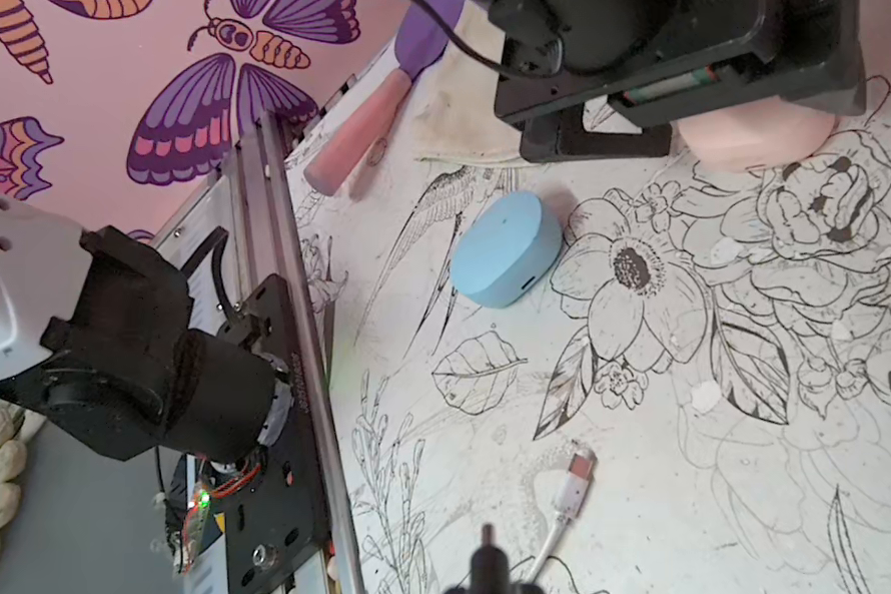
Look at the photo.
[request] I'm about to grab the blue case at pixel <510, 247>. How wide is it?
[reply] Just about 5.6 cm.
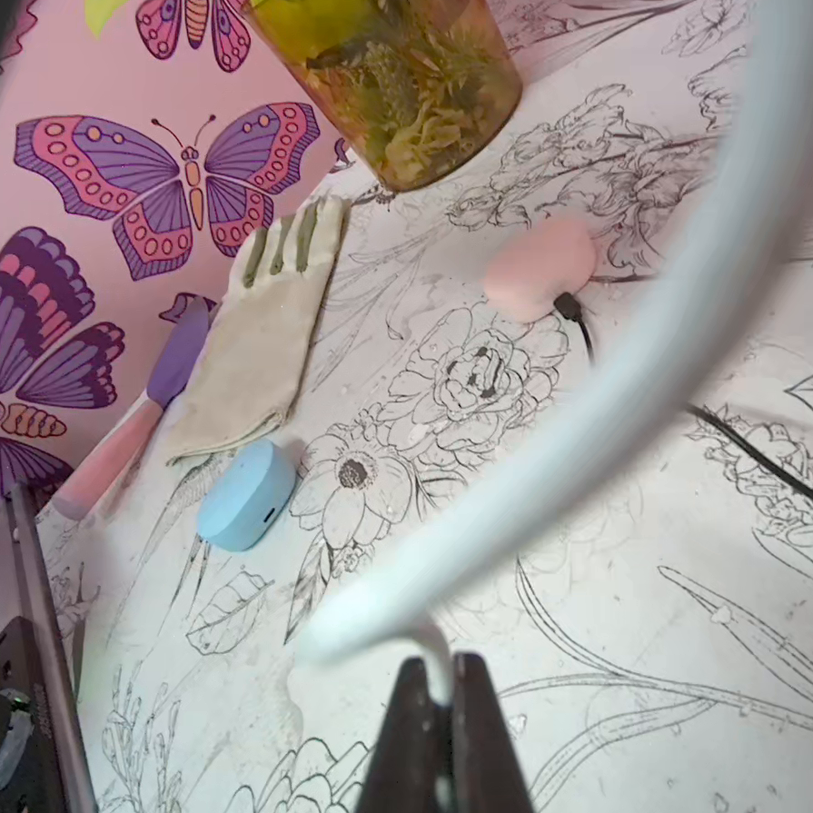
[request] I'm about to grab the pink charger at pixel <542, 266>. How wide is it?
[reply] Just about 5.7 cm.
